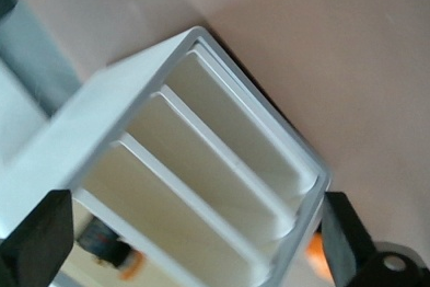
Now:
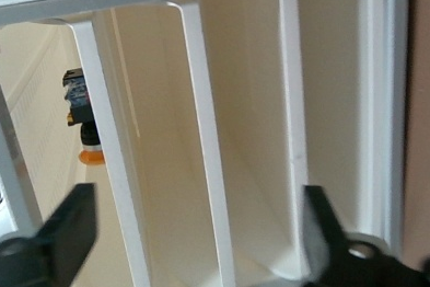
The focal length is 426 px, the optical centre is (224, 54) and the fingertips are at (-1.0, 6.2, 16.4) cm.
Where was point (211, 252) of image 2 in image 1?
[240, 261]
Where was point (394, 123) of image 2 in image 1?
[265, 106]
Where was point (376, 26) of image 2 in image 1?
[218, 70]
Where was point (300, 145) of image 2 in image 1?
[232, 156]
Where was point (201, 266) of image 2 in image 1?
[241, 273]
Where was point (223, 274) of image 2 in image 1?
[255, 260]
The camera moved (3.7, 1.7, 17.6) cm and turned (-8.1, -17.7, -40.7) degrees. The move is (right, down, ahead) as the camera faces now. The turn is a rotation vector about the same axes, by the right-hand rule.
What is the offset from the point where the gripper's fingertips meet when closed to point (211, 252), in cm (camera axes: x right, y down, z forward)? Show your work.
Same point in image 1: (240, 261)
Lens distortion: small
Corrected for the turn = (240, 261) rotated by (8.1, 17.7, 40.7) degrees = (245, 203)
Disparity in y = 203 − 252 = -49 px
Pixels from centre = 203 − 54 = 149 px
Depth = (focal length × move down − pixels from centre × move ahead) / disparity = (426 × 1.7 − 149 × 17.6) / (-49) = (724.2 − 2622.4) / (-49) = -1898.2 / (-49) = 38.7 cm
Right of the camera ≈ -1.2 cm
Down from the camera ≈ 18.2 cm
From the fingertips = (right, down, depth) − fingertips = (-1.2, 18.2, 38.7) − (-1.0, 6.2, 16.4) = (-0.2, 12.0, 22.3) cm
Between the fingers? no
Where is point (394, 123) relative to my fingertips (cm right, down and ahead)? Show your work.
Same point in image 1: (265, 106)
Lens distortion: small, but the shift is too small to rely on once the turn is undone
Estimated depth ≈ 33.0 cm
Right of the camera = (x − centre x) × depth / focal length = (394 − 224) × 33.0 / 426 = 13.2 cm
Down from the camera = (y − centre y) × depth / focal length = (123 − 54) × 33.0 / 426 = 5.3 cm
From the fingertips = (right, down, depth) − fingertips = (13.2, 5.3, 33.0) − (-1.0, 6.2, 16.4) = (14.2, -0.9, 16.6) cm
Between the fingers? no
